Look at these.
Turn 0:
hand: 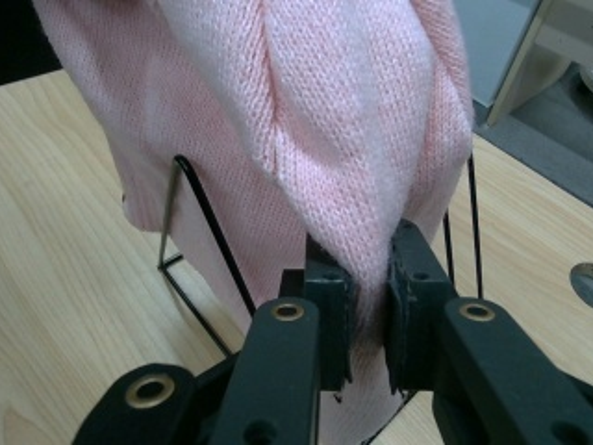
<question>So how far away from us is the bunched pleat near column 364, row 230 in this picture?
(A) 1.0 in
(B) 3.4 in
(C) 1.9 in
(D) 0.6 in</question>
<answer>B</answer>
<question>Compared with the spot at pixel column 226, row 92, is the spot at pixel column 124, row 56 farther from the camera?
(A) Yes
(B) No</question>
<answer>A</answer>
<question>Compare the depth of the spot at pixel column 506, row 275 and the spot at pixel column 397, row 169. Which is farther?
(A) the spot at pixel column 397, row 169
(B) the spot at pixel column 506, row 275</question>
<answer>B</answer>
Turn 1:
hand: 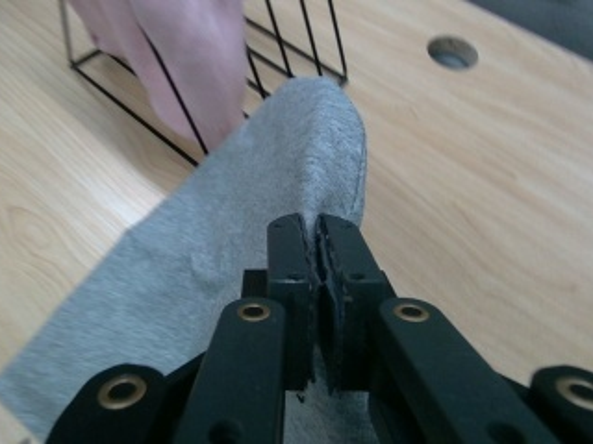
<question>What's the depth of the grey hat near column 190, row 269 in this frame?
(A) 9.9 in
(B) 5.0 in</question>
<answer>A</answer>
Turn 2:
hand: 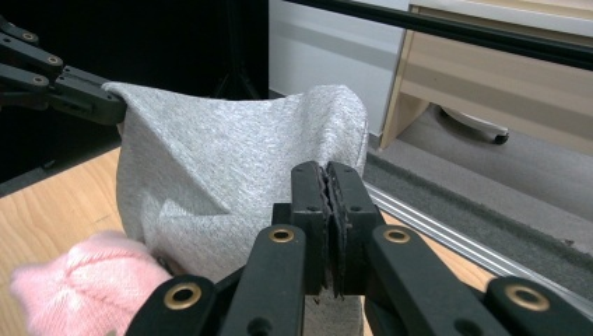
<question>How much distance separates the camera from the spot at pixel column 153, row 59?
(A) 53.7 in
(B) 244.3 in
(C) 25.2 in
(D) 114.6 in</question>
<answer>A</answer>
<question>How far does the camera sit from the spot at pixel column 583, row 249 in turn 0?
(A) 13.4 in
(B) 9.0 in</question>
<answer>A</answer>
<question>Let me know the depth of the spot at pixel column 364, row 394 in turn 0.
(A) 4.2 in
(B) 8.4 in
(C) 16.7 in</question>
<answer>A</answer>
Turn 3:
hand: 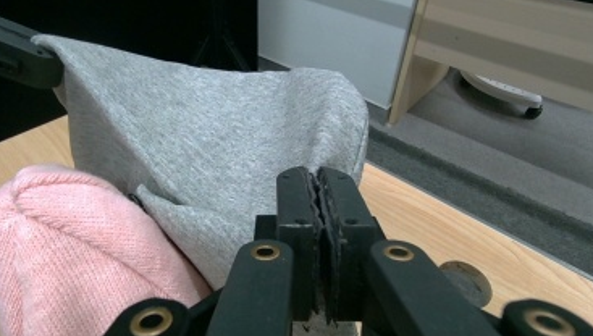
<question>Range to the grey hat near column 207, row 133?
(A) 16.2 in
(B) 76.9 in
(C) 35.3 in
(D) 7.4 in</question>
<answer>D</answer>
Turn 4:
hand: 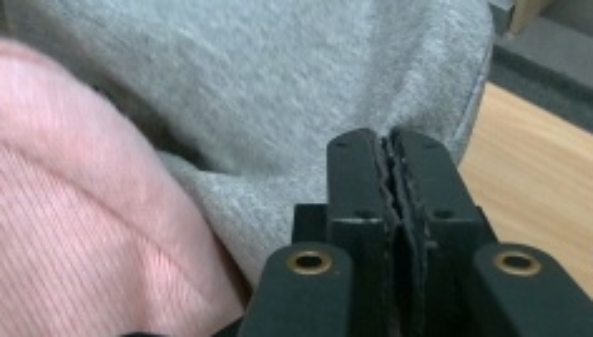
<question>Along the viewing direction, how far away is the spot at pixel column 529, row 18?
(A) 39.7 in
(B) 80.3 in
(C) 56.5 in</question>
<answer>C</answer>
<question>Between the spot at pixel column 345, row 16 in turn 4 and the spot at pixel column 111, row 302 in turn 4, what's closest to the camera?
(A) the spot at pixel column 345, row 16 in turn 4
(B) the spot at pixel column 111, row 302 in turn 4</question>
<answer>B</answer>
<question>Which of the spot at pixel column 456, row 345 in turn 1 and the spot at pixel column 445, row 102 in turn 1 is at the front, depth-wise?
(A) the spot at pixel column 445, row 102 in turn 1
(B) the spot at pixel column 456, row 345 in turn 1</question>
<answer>B</answer>
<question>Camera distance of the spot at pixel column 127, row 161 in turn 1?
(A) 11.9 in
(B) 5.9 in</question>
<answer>A</answer>
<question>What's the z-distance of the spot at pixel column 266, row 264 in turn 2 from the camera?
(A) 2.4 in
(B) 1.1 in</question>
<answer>A</answer>
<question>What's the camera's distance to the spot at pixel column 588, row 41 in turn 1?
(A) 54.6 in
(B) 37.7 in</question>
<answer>A</answer>
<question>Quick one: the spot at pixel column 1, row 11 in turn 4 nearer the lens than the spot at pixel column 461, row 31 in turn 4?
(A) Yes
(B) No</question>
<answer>B</answer>
